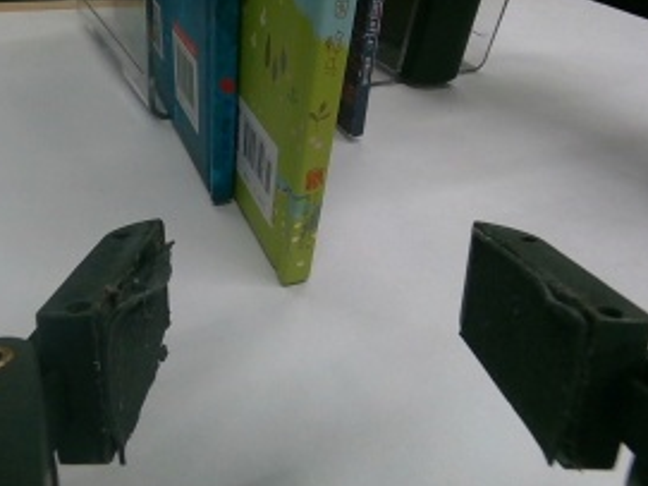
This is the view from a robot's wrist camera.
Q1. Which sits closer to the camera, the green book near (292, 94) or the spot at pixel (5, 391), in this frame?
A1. the spot at pixel (5, 391)

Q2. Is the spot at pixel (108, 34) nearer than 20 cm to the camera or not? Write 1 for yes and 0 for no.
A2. 0

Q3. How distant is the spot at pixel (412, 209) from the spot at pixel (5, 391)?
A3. around 20.1 cm

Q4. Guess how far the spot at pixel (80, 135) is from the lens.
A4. around 24.1 cm

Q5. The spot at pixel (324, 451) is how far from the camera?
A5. around 14.4 cm

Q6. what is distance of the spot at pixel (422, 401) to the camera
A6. around 16.5 cm

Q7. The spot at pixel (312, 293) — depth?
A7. around 19.0 cm

